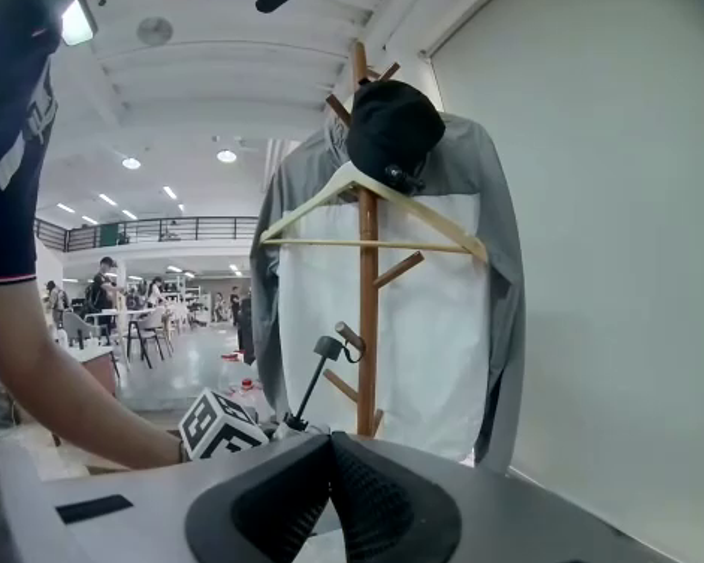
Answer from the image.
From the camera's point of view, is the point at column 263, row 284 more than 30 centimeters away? yes
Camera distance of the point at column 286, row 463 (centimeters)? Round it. 6 centimeters.
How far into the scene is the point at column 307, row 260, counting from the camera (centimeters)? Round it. The camera is 47 centimeters from the point at column 307, row 260.
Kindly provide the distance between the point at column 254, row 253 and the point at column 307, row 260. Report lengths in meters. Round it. Straight line: 0.12 meters.
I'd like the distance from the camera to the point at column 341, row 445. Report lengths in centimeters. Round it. Depth: 8 centimeters.
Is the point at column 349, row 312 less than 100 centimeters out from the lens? yes
